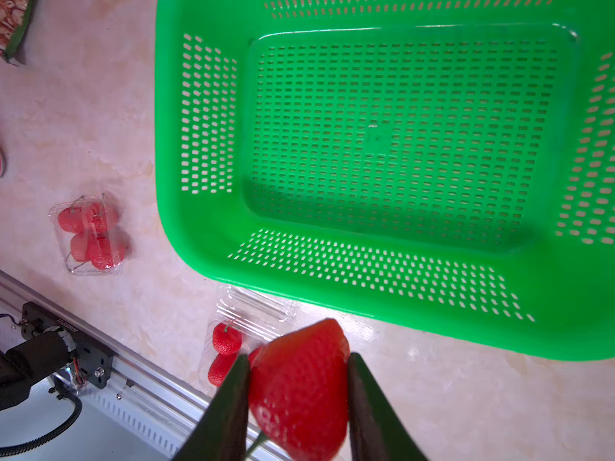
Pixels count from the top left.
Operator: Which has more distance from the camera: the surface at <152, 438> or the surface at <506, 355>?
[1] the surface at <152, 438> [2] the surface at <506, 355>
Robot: [1] the surface at <152, 438>
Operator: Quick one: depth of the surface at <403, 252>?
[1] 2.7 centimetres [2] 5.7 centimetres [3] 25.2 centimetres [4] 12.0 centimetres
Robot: [3] 25.2 centimetres
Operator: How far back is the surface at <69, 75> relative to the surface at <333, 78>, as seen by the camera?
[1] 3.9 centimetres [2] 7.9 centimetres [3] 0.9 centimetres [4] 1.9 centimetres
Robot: [2] 7.9 centimetres
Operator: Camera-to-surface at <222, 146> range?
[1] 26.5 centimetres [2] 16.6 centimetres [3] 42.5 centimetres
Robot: [1] 26.5 centimetres
